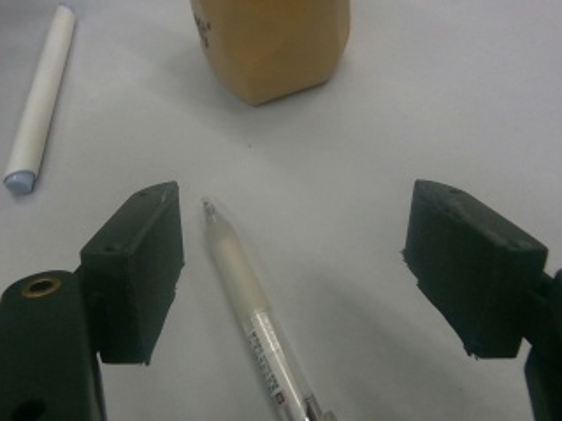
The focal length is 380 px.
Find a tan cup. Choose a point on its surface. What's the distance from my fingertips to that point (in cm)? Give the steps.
Where the fingertips would meet: at (298, 232), depth ≈ 11.2 cm
Tan cup: at (273, 39), depth ≈ 15.8 cm
Ahead = object depth - fingertip depth = 15.8 - 11.2 = 4.6 cm
Right of the fingertips ≈ -0.7 cm
Down from the fingertips ≈ -7.7 cm
Straight-line distance = √(ahead² + right² + down²) = √(4.6² + (-0.7)² + (-7.7)²) = 9.0 cm
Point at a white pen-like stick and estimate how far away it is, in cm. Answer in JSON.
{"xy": [21, 172], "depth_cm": 16.9}
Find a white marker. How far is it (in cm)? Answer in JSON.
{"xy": [295, 402], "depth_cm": 11.2}
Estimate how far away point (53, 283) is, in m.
0.068
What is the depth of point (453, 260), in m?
0.083
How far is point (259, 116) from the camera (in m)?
0.186
